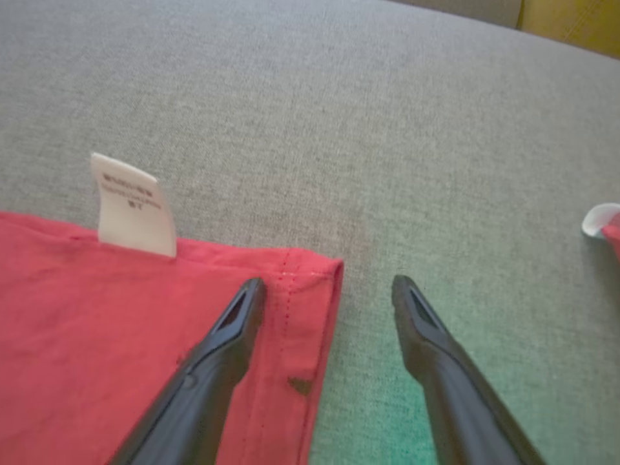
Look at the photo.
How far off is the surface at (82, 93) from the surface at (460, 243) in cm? 19.6 centimetres
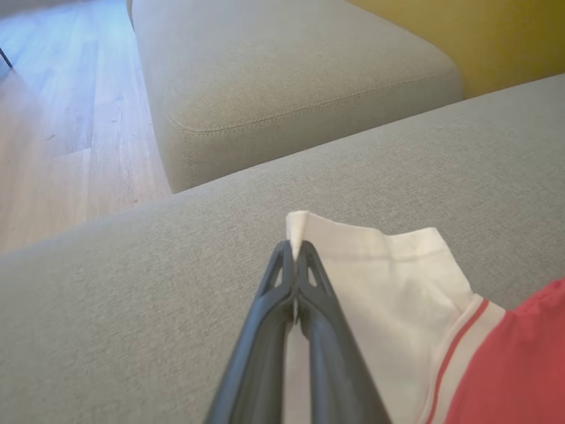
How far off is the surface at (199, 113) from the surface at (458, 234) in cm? 37.3 centimetres
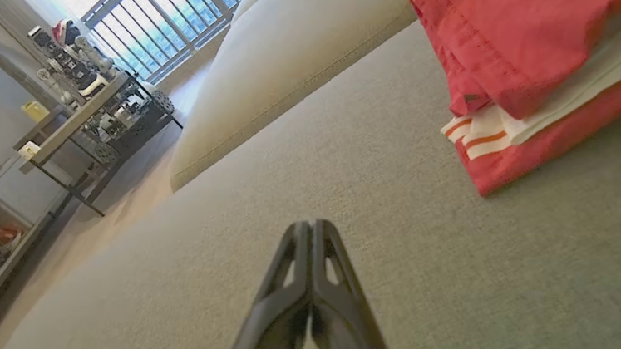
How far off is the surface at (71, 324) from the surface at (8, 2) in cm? 415.5 centimetres
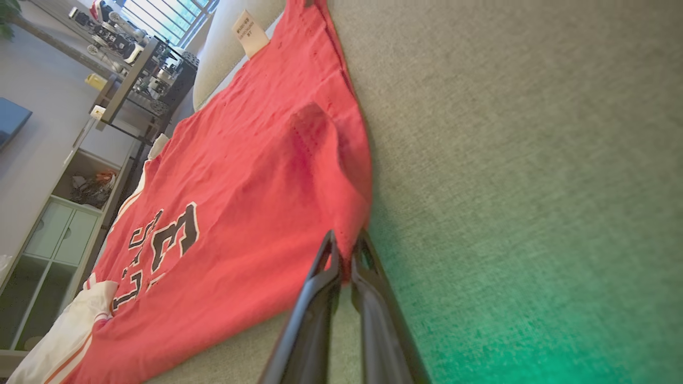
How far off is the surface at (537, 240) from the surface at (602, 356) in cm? 3.3 centimetres
